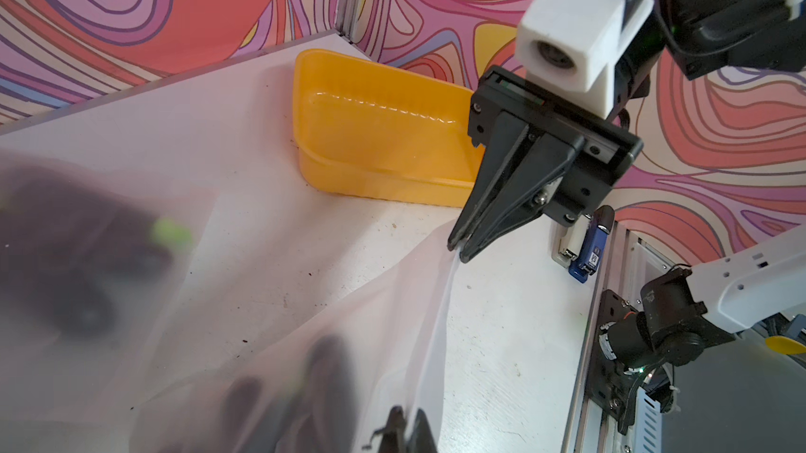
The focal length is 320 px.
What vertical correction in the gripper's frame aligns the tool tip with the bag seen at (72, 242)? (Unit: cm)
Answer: down: 5.0
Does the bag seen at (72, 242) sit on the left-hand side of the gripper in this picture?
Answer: yes
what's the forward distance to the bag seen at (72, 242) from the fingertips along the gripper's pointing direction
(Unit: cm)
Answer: 21.8
